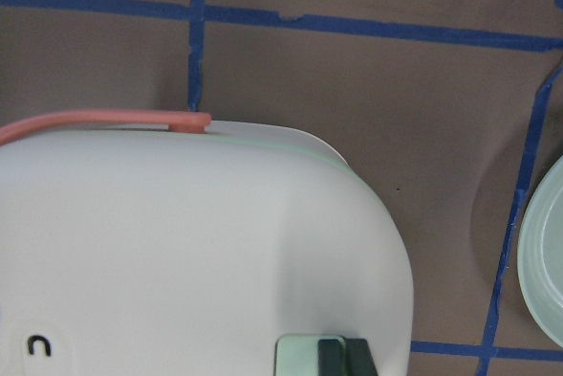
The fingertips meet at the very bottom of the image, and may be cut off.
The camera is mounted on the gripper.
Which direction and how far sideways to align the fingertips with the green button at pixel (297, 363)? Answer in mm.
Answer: 16 left
